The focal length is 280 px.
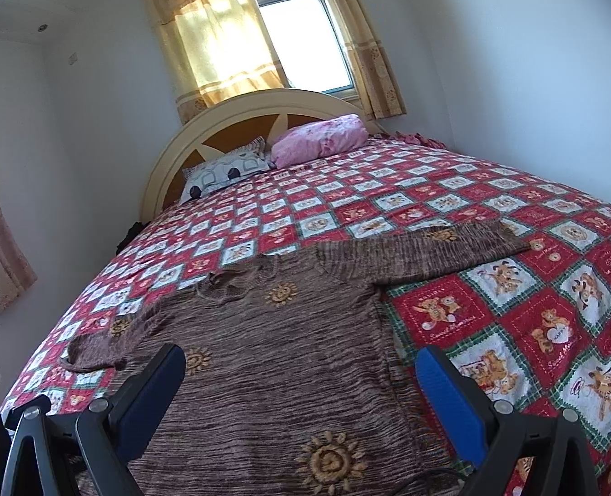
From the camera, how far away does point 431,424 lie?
6.80 inches

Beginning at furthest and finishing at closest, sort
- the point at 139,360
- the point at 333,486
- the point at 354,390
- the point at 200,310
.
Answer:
the point at 200,310
the point at 139,360
the point at 354,390
the point at 333,486

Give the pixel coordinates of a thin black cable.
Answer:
(410, 484)

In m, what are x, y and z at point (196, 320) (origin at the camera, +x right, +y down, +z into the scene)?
(-0.180, 0.118, 0.425)

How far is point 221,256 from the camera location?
63.7cm

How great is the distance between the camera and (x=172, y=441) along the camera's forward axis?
0.215 m

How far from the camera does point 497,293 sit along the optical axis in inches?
10.17

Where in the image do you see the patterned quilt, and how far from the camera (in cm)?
(524, 316), 21.8 cm

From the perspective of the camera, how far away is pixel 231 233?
30.66 inches

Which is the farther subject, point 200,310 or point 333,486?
point 200,310

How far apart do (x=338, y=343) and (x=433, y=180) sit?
1.939 ft

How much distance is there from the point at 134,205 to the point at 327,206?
1.855 meters

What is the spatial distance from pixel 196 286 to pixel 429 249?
0.423m

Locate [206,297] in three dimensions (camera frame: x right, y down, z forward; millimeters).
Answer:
(-180, 88, 480)

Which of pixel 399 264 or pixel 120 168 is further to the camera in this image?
pixel 120 168

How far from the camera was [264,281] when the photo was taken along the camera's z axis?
1.520 ft

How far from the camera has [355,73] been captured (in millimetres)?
1679

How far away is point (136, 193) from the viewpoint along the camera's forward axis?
73.99 inches

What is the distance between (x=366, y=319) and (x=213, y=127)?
1.860m
